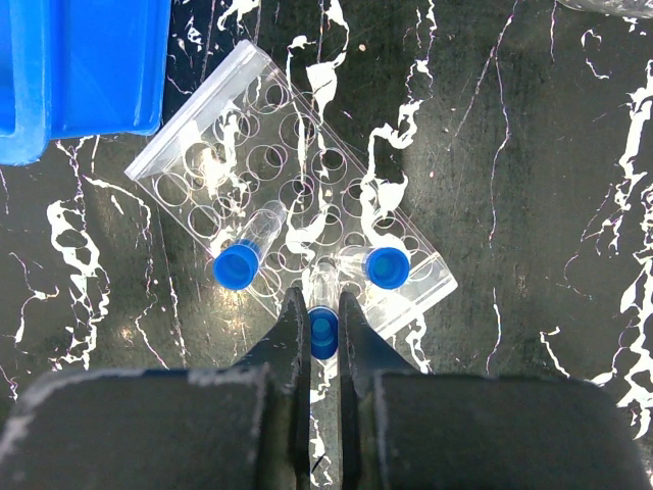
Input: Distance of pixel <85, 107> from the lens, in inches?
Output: 5.3 in.
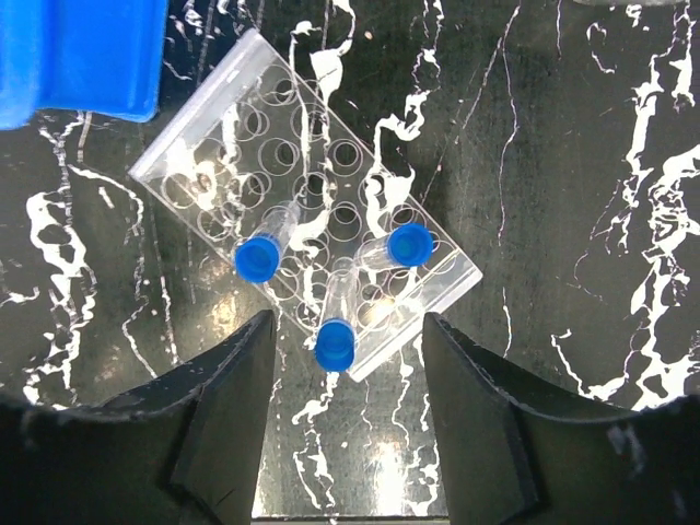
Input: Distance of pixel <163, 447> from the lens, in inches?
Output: 2.4 in.
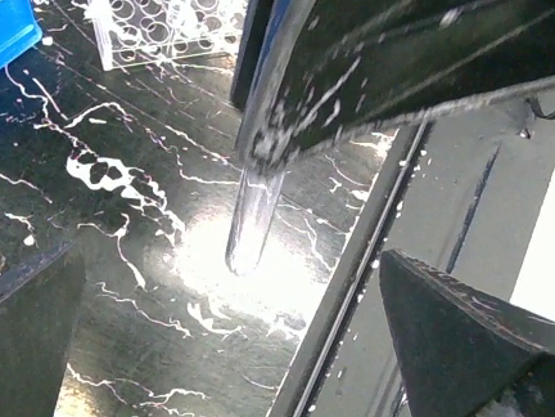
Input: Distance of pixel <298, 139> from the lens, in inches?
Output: 4.6 in.
